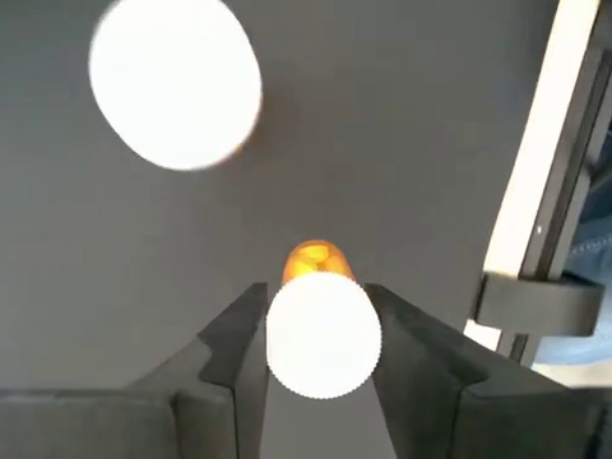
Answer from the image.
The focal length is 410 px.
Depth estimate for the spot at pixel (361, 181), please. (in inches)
Roughly 7.2 inches.
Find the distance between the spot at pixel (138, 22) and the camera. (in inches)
I'd estimate 4.1 inches.
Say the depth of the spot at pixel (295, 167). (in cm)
Approximately 17.9 centimeters.
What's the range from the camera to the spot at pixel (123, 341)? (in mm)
Approximately 189 millimeters.
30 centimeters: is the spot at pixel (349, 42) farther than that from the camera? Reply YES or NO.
NO.
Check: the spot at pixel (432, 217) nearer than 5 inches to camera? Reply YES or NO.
NO.
